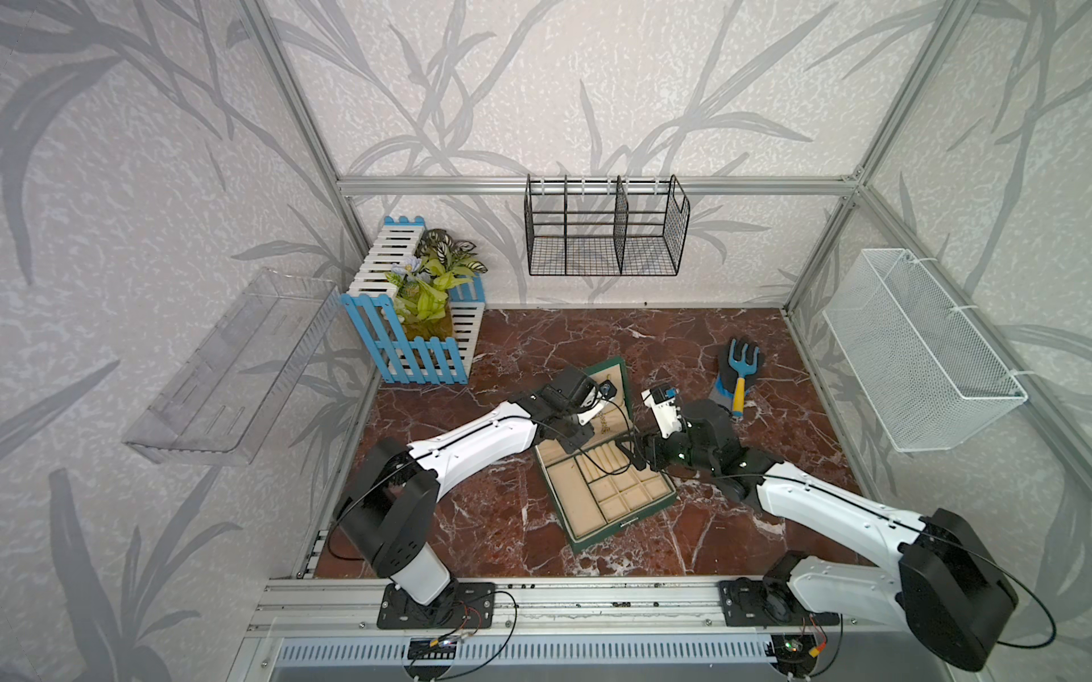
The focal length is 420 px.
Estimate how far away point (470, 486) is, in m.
0.89
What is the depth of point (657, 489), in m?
0.85
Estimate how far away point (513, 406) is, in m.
0.61
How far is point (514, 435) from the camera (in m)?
0.57
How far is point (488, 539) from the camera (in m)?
0.83
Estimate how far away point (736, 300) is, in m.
1.27
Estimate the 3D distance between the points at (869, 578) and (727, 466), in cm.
20.8
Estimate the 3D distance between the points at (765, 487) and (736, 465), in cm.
5.9
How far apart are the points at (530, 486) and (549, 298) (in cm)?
57.1
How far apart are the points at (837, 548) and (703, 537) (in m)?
0.35
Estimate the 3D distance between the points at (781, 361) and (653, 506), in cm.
56.5
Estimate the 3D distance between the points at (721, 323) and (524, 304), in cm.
58.0
